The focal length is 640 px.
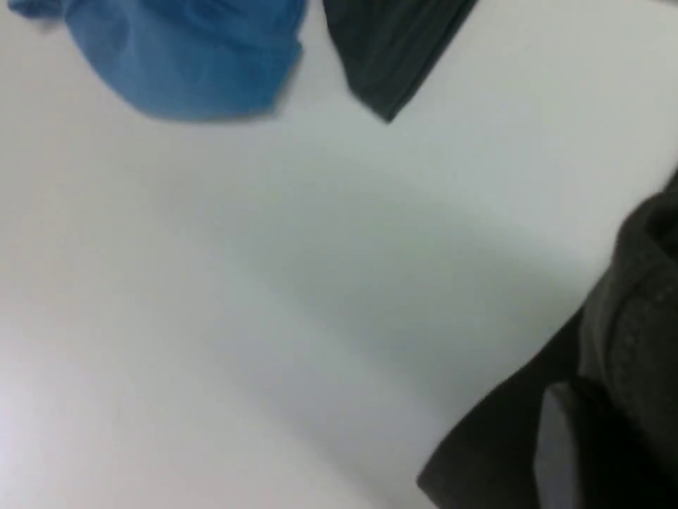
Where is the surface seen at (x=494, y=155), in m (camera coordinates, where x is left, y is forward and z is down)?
(-0.074, 0.302, -0.047)

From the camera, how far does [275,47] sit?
37.9 cm

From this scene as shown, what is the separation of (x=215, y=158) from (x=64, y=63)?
7.93 inches

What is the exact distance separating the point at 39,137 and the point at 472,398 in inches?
16.01

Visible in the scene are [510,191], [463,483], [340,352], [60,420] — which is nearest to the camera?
[463,483]

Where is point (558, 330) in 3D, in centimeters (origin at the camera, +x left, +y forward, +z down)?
(-9.3, 26.6, 3.2)

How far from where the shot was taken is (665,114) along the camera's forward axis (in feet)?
0.866

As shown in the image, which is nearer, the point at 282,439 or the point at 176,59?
the point at 282,439

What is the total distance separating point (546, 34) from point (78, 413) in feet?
1.179

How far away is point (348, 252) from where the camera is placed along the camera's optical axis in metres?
0.335

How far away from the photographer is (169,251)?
1.345 feet

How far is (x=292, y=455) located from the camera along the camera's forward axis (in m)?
0.326

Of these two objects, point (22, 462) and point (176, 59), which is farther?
point (22, 462)

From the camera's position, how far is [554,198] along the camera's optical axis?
281 millimetres

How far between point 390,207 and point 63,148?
29.3 cm

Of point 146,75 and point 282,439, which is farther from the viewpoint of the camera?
point 146,75

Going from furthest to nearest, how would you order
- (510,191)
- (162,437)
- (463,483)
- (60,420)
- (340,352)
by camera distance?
(60,420) > (162,437) > (340,352) > (510,191) > (463,483)

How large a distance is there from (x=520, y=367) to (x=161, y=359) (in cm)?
22.1

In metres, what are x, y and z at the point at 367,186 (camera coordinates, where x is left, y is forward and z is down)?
(-0.015, 0.337, -0.036)

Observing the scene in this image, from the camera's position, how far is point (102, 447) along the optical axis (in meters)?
0.405

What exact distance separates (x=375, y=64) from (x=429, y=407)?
182 millimetres

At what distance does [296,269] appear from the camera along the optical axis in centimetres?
35.1

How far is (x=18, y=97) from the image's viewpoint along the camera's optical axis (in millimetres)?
547
